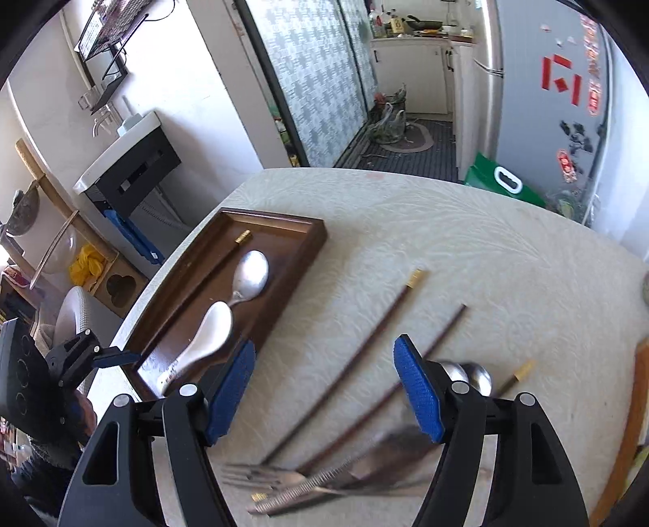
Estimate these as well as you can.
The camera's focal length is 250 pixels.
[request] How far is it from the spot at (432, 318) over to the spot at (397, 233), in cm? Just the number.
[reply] 10.7
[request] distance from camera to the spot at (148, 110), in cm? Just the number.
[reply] 58.8
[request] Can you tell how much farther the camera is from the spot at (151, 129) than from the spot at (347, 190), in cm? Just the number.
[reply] 28.2
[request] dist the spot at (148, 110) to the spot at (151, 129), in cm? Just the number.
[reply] 8.9
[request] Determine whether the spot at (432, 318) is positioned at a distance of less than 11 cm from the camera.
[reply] nope
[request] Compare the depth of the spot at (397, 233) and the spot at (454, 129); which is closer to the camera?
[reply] spot at (397, 233)
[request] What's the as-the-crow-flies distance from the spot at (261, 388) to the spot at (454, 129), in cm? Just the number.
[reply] 178.2
